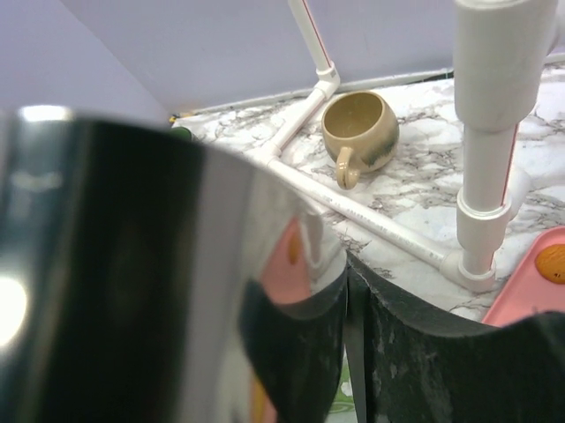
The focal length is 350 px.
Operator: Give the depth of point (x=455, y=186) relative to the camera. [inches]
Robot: Estimated at 17.2 in.
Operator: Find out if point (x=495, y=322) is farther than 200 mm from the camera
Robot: yes
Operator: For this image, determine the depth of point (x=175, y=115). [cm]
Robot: 84.8 cm.
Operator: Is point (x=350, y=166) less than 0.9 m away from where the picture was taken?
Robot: yes
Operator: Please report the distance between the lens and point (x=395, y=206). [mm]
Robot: Roughly 459 mm from the viewpoint.
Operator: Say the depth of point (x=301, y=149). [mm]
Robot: Close to 588 mm.
